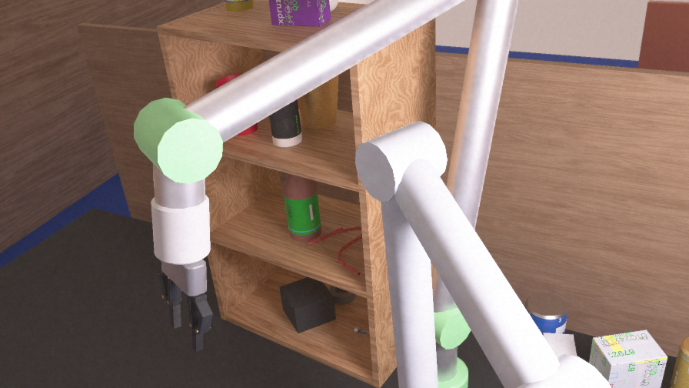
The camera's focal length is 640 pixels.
**Question:** What is the depth value of the spot at (372, 212)? Roughly is fine.
**Answer:** 99 cm.

**Question:** What is the depth value of the spot at (671, 359)? Roughly is fine.
**Answer:** 117 cm.

**Question:** What is the depth value of the box seen at (307, 303)? Roughly is fine.
**Answer:** 127 cm.

**Question:** What is the depth value of the bottle seen at (302, 208)? Roughly is fine.
**Answer:** 117 cm.

**Question:** What is the depth value of the spot at (407, 13)? Roughly is fine.
**Answer:** 77 cm.

